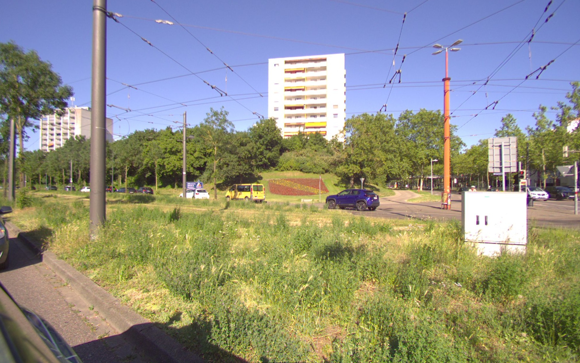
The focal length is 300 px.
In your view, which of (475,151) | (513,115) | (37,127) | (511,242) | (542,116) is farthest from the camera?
(475,151)

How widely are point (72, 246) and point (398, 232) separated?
865 cm

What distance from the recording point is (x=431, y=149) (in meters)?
67.9

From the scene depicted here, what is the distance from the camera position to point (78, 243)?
21.4 feet

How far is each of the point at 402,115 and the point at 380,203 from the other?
6023 centimetres

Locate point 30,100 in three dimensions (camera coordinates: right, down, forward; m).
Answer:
(-12.98, -3.93, 15.33)

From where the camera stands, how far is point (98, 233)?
21.4 ft

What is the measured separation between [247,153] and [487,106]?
1294 inches

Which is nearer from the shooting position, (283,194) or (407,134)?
(283,194)

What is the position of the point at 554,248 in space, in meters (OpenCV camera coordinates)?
(6.45, 1.59, 7.23)

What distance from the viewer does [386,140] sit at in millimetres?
72133

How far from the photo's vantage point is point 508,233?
20.8 ft

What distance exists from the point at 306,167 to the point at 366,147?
40.8 feet

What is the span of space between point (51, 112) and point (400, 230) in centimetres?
1713

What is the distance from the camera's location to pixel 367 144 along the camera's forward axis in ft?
144

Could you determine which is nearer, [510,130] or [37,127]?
[37,127]

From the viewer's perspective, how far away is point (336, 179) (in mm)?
51799

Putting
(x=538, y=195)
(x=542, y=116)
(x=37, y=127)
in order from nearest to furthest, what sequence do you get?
(x=37, y=127) → (x=538, y=195) → (x=542, y=116)

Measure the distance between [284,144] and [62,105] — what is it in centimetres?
4365

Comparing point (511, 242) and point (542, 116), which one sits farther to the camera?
point (542, 116)

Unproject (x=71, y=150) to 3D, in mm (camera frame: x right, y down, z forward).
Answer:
(-35756, -4922, 50284)

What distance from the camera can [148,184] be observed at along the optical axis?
66.5 metres

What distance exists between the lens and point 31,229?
925 centimetres
